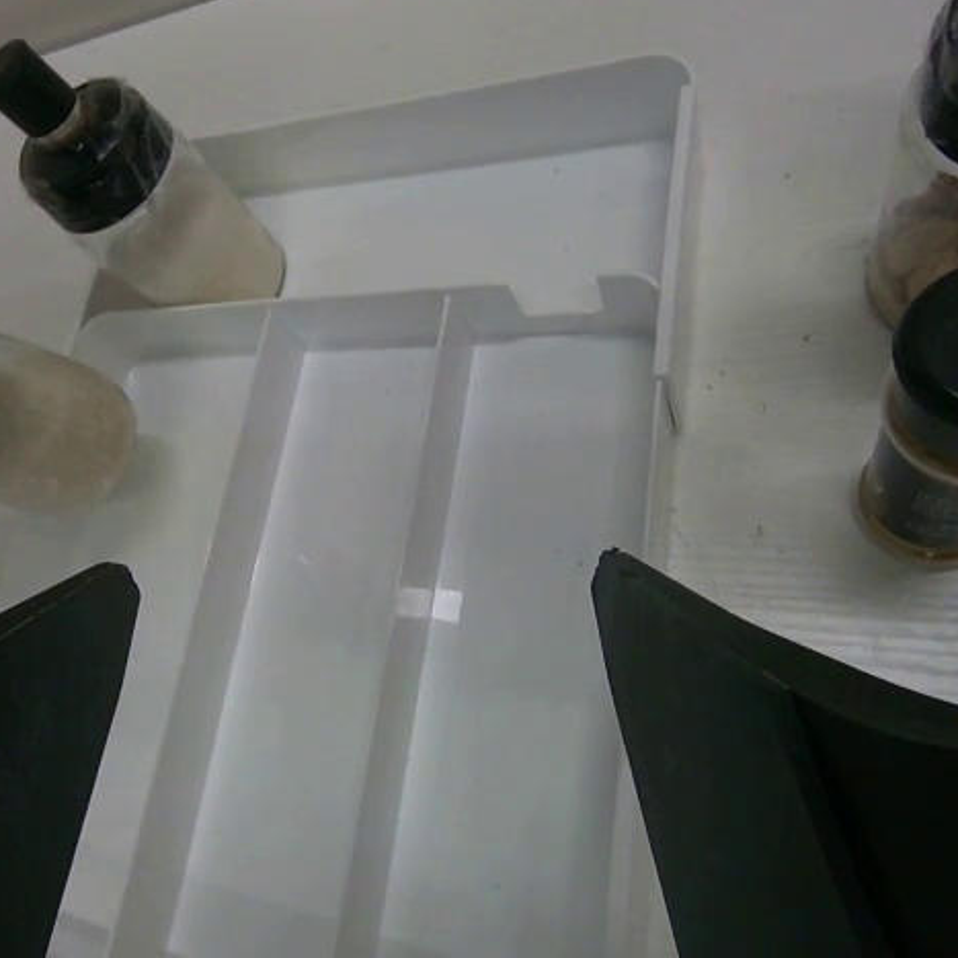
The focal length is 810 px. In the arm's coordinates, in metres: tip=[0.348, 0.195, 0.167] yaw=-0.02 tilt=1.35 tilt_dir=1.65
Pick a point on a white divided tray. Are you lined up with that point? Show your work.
White divided tray: at (392, 464)
Spot straight below the gripper: (553, 705)
Offset right in the image ≈ -0.054 m
Offset up in the image ≈ 0.098 m
Image right, in the arm's axes = (cos(yaw), sin(yaw)) = (cos(-0.02), sin(-0.02)) = (1.000, -0.020)
Image up, in the arm's axes = (-sin(yaw), cos(yaw)) = (0.020, 1.000)
Move = offset right × image right + offset up × image up = -0.054 × (1.000, -0.020) + 0.098 × (0.020, 1.000) = (-0.052, 0.099) m
Goal = tip + move = (0.348, 0.195) + (-0.052, 0.099) = (0.296, 0.294) m
Length of the move = √((-0.052)² + 0.099²) = 0.112 m
Lined up (within 0.02 m)? 0.112 ≥ 0.02, so no
